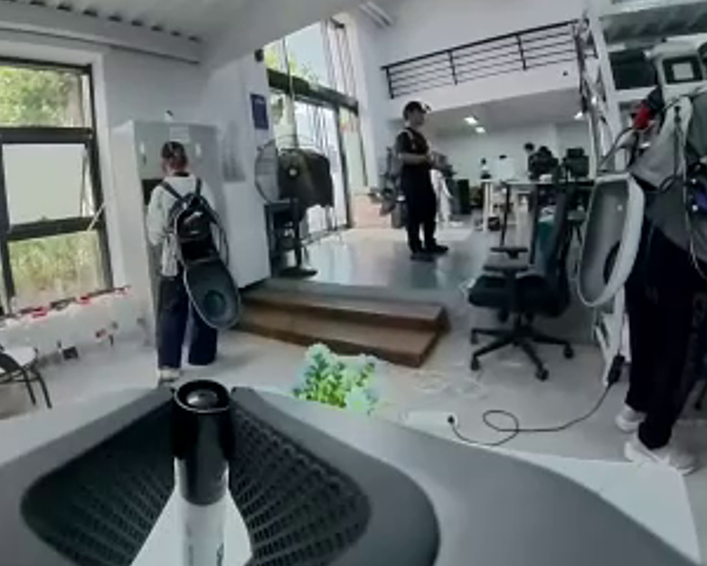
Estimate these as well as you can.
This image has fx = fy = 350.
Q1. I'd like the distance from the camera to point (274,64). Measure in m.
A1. 4.18 m

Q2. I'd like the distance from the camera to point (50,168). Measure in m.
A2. 2.08 m

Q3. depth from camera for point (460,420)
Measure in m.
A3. 1.82 m

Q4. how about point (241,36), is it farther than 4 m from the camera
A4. nope

